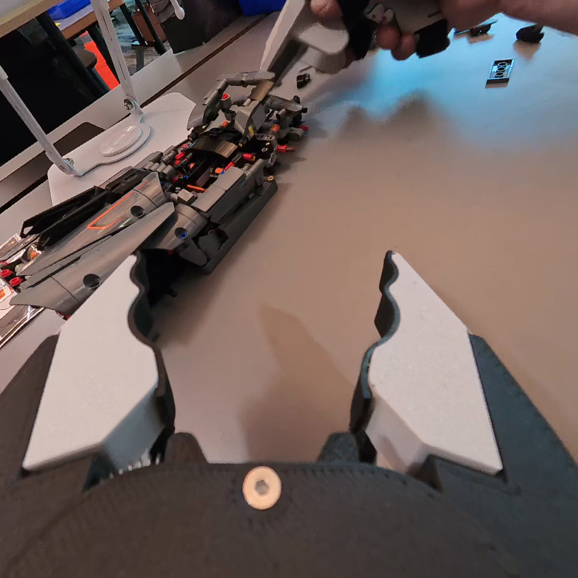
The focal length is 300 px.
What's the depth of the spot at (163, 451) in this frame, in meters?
~0.168 m
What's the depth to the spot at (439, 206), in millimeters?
~214 mm
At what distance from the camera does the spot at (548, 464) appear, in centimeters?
~6.1 cm
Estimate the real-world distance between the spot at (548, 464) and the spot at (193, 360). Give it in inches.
~6.8 in
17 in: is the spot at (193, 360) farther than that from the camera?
no
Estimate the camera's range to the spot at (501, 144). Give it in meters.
~0.232 m
